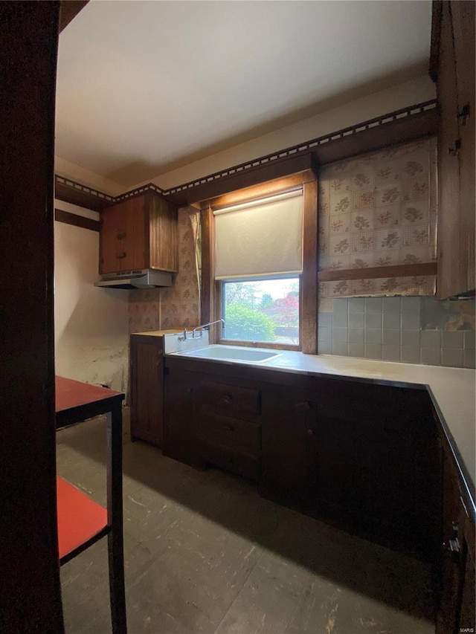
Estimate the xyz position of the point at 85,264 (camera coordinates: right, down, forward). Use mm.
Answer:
(-1718, -588, 2857)

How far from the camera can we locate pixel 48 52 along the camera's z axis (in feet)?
1.38

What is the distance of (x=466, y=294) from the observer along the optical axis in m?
1.15

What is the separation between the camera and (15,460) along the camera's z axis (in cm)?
40

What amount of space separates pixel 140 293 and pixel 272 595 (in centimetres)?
290

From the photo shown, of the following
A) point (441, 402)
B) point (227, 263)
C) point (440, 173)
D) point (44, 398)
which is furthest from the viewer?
point (227, 263)

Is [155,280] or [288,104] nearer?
[288,104]

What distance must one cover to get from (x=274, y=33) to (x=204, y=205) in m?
1.35

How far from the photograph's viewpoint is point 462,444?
0.67 meters

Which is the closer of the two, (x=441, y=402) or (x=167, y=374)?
(x=441, y=402)

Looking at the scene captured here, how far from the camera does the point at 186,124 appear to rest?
2111 millimetres

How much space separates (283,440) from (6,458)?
1493 mm

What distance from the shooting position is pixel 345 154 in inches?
73.0

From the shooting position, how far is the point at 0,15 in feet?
1.20

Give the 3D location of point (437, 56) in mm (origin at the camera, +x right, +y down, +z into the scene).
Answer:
(1126, -1468, 1427)

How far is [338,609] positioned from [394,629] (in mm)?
205

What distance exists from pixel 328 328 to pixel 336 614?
1.51 meters

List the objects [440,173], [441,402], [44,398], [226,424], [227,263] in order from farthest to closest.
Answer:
[227,263], [226,424], [440,173], [441,402], [44,398]

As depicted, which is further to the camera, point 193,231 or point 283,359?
point 193,231

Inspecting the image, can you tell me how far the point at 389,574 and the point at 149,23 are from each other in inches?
119

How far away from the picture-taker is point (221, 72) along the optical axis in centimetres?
163

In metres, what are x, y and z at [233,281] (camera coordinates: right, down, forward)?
(-0.05, -0.36, 2.58)

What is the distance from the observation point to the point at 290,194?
6.98 ft
